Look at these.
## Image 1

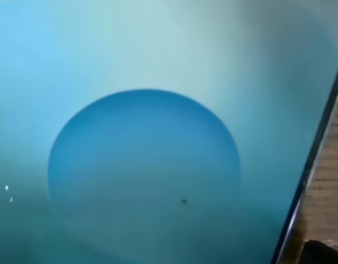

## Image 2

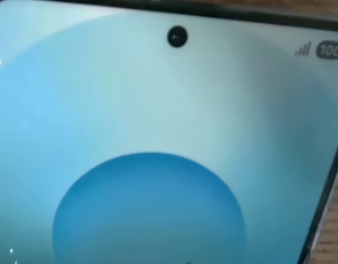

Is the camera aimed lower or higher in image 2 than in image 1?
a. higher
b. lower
a
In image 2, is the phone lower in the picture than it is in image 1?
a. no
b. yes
b
